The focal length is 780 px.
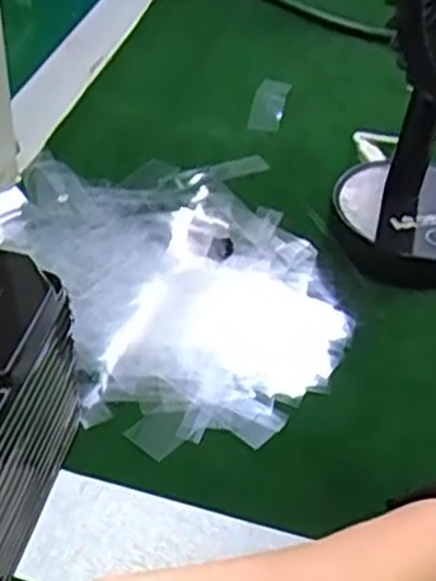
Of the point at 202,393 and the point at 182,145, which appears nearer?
the point at 202,393

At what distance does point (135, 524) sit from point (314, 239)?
20.7cm

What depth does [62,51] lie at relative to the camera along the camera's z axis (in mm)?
607

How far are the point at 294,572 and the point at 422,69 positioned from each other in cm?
22.1

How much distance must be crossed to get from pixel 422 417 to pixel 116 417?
0.138 meters

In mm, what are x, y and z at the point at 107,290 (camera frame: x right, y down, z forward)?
(-55, 1, 396)

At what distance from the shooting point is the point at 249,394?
1.149 ft

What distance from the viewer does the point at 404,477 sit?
12.73 inches

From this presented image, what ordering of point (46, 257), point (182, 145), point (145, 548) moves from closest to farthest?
point (145, 548) → point (46, 257) → point (182, 145)

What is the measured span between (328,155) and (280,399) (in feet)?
0.691

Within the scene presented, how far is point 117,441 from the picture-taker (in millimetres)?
327

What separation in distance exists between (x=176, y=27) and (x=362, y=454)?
40.9 centimetres

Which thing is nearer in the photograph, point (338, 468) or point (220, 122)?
point (338, 468)

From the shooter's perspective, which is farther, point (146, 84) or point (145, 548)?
point (146, 84)

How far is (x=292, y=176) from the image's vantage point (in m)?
0.492

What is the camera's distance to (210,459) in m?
0.326

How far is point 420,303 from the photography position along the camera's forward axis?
413 millimetres

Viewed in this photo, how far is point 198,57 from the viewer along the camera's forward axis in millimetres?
577

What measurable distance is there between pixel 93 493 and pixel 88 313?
0.337ft

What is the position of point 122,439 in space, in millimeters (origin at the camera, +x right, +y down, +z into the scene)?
(-41, 64, 329)

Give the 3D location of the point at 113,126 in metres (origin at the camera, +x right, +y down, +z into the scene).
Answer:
(-0.068, -0.103, 0.532)

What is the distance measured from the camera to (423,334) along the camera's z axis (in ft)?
1.306

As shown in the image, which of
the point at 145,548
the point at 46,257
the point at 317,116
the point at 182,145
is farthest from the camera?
the point at 317,116
